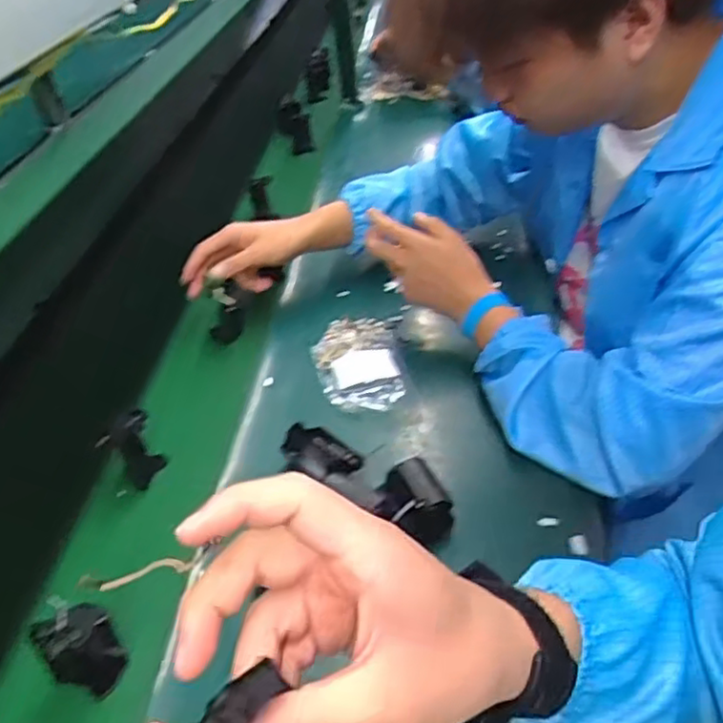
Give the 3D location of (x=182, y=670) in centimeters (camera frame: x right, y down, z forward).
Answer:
(-6.7, 11.5, 25.1)

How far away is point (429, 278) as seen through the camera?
77.3 cm

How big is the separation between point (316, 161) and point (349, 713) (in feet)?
4.05

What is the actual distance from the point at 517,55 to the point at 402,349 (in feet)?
1.20

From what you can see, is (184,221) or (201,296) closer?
(201,296)

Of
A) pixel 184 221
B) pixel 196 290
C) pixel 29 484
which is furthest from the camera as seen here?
pixel 184 221

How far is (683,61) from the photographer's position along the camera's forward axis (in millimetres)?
556

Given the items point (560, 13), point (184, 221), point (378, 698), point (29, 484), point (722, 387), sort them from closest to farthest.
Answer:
point (378, 698), point (560, 13), point (722, 387), point (29, 484), point (184, 221)

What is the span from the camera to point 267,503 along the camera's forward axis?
0.25 metres

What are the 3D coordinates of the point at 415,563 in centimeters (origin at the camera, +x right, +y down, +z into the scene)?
(2.1, 8.0, 26.7)

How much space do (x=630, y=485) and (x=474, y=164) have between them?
47.0cm

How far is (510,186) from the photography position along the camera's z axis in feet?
2.85

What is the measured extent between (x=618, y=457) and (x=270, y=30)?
191.1cm

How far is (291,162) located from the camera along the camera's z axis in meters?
1.34

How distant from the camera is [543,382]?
2.119ft

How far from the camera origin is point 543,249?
0.93 metres

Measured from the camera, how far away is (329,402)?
29.11 inches

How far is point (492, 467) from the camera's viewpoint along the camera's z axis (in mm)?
652

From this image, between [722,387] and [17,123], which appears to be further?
[17,123]

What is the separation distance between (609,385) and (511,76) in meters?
0.28

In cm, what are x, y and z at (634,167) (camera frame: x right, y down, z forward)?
(26.9, -19.1, 66.4)

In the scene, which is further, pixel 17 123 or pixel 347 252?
pixel 17 123

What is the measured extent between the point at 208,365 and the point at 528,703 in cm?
64.5
